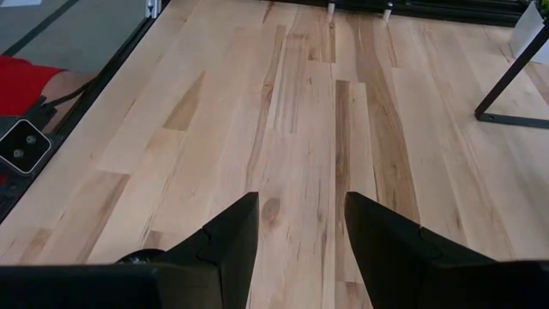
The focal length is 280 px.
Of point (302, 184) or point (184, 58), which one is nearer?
point (302, 184)

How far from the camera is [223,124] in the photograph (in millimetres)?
349

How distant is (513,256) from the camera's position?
0.877 feet

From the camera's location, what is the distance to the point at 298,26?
49.7 centimetres

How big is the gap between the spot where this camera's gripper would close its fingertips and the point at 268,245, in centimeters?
16.9

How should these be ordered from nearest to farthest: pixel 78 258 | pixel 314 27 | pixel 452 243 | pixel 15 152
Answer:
pixel 452 243, pixel 78 258, pixel 15 152, pixel 314 27

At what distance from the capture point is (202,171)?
30.7 cm

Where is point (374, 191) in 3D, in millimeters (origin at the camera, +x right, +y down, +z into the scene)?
(103, 41, 303)

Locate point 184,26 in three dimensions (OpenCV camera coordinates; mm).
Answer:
(-166, -222, 480)

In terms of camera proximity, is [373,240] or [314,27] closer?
[373,240]

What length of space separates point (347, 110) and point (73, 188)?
33.3cm

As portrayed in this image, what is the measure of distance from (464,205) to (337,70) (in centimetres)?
25.0

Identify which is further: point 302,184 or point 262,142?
point 262,142

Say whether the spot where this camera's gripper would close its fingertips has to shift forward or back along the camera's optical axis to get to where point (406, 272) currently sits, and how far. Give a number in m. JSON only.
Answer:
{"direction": "back", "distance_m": 0.044}

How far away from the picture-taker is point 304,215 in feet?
0.929

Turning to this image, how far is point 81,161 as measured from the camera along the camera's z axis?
0.305 meters

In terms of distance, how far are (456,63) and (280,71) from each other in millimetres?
294

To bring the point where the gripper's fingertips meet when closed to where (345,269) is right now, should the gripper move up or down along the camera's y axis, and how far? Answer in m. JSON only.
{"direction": "down", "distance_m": 0.086}

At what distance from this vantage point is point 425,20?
0.535m

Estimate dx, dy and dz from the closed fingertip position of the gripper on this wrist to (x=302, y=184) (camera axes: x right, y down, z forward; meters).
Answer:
(0.014, 0.015, 0.195)

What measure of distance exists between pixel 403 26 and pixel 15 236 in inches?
24.71

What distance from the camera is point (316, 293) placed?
240 mm

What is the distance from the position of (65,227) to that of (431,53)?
22.00 inches

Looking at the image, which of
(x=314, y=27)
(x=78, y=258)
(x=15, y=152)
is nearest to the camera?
(x=78, y=258)

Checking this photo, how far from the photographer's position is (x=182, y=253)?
6.1cm

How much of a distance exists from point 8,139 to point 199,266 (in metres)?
0.316

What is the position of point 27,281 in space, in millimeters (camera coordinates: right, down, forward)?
(-32, 16, 35)
